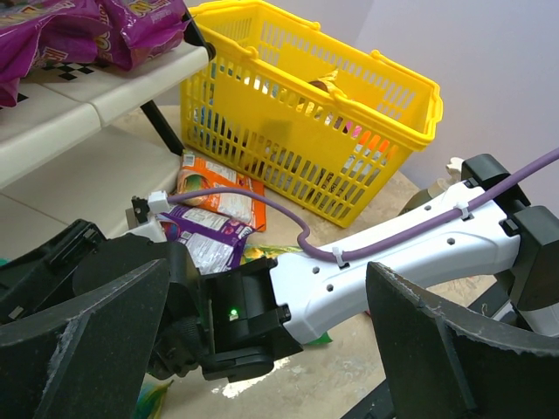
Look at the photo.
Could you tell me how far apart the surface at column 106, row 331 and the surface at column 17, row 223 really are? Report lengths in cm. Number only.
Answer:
43.7
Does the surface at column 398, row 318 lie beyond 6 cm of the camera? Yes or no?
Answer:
Yes.
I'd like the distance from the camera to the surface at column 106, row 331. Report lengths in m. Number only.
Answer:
0.094
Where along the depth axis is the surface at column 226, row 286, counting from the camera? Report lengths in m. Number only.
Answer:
0.277
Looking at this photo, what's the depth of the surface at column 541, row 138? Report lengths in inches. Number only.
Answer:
27.3
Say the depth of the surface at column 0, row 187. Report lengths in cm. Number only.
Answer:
24.2
